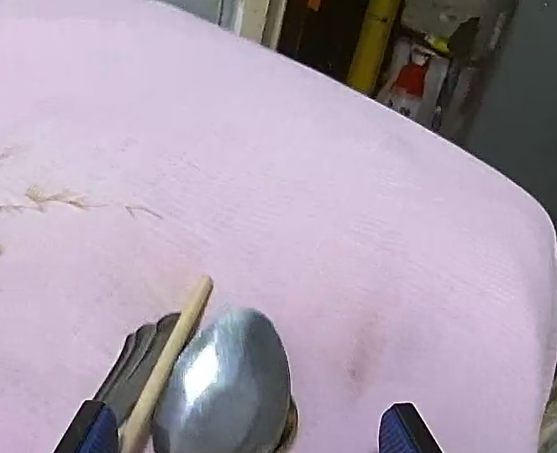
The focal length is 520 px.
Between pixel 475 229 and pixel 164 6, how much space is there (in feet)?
1.022

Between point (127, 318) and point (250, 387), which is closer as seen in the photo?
point (250, 387)

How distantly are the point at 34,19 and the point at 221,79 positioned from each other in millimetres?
166

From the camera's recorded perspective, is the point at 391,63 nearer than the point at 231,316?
No

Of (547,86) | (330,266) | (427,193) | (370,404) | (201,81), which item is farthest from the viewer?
(547,86)

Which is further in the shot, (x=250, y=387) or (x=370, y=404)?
(x=370, y=404)

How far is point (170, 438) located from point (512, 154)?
3.406 ft

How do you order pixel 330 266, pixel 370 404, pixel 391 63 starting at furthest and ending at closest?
1. pixel 391 63
2. pixel 330 266
3. pixel 370 404

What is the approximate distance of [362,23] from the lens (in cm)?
152.4

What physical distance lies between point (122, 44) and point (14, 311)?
22.9 cm

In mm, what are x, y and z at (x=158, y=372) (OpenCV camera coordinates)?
(-35, 42, 144)

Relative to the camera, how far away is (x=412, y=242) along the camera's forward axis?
0.735 ft

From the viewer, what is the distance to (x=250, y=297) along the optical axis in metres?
0.178

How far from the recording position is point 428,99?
5.190ft

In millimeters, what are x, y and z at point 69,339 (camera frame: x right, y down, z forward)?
(-65, 35, 149)

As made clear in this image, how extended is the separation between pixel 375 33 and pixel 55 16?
1381mm

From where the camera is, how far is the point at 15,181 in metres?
0.198

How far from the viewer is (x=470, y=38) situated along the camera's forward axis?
4.634 ft

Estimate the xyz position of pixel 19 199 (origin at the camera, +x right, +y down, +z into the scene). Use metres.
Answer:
(-0.104, -0.013, 0.191)

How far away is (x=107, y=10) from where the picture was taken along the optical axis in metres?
0.374

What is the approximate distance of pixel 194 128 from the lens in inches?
10.12

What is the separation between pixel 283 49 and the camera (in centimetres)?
79.9

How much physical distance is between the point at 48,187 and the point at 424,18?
5.880 feet
